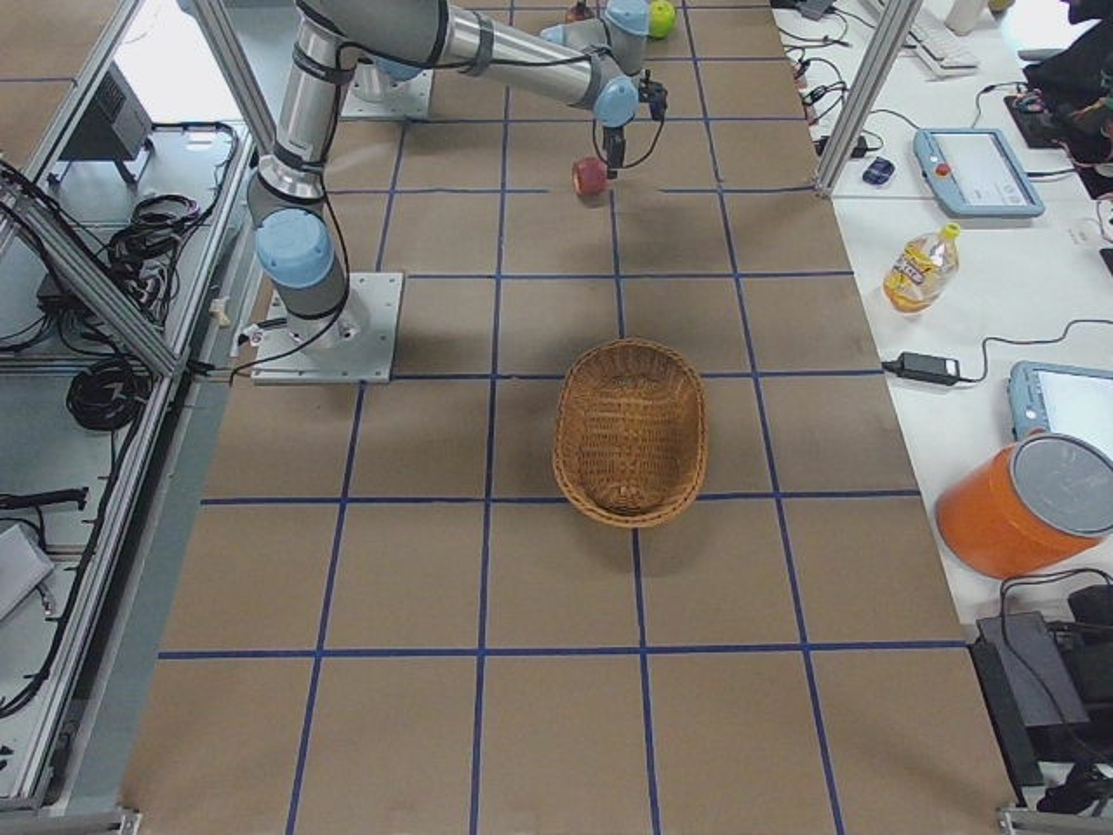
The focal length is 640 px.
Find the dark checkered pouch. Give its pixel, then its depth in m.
(879, 171), 1.519 m
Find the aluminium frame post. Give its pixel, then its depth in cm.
(886, 35), 110.4 cm
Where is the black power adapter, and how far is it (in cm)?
(943, 371), 125.4 cm
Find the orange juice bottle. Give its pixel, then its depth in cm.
(924, 265), 124.4 cm
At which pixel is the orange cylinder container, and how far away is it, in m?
(1025, 505), 0.921 m
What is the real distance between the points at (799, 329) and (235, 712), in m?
1.13
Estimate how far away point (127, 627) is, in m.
1.75
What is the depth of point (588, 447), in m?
1.09
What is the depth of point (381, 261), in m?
1.32
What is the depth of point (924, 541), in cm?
102.1
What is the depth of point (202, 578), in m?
1.00
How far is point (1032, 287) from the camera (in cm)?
137.6
